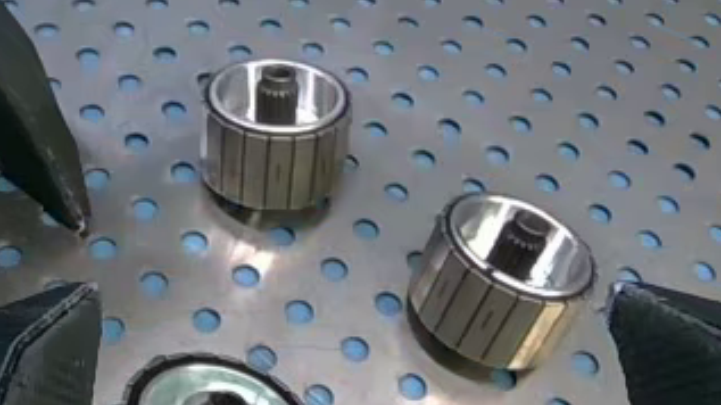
teleop here, will the metal roller located at (501, 278) fit between the pads at 3 inches open? Answer yes or no.

Yes.

